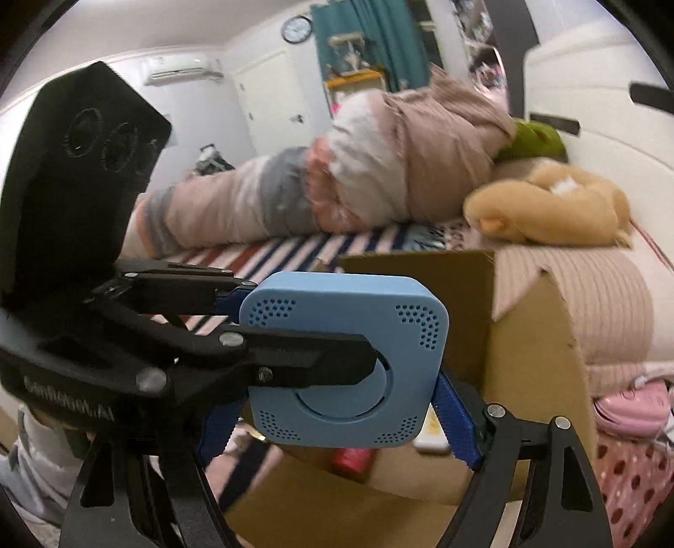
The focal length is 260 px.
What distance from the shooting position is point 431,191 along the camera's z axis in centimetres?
53.0

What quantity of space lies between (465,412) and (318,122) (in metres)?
3.334

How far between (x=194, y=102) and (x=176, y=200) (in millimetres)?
2604

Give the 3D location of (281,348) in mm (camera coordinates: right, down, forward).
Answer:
(-17, 19, 77)

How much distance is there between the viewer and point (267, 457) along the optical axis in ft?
0.821

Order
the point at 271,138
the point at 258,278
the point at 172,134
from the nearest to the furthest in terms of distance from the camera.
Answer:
the point at 258,278, the point at 172,134, the point at 271,138

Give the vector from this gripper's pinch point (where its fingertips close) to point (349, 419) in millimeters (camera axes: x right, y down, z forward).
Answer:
(4, 20, -28)

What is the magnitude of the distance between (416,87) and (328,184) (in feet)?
7.851

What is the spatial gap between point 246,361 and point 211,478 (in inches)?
11.76

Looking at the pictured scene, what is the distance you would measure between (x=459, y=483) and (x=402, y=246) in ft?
1.591

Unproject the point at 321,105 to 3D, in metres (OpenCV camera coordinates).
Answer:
(-0.174, -2.159, 2.532)

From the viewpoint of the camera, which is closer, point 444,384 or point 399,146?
point 444,384

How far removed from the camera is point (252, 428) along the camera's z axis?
0.934ft

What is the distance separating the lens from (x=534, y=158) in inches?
19.63

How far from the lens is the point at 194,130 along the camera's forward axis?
2260 millimetres

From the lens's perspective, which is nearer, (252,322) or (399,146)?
(252,322)

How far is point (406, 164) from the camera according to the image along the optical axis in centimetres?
49.1

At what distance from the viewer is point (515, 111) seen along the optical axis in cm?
84.3

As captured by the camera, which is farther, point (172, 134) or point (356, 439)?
point (172, 134)

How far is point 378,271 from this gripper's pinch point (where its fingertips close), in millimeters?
103

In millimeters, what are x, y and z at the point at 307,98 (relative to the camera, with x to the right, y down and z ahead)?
(-345, -2278, 2512)

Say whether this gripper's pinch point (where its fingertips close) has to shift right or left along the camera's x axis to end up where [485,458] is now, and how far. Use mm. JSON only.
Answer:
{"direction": "right", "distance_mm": 40}

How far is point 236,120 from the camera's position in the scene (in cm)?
275.5

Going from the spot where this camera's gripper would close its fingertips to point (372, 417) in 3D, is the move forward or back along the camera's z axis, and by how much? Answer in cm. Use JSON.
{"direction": "back", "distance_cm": 3.0}

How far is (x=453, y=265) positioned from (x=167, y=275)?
0.610ft

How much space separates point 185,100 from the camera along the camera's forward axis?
6.663 feet

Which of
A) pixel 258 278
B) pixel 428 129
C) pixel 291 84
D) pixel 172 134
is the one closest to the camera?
pixel 428 129
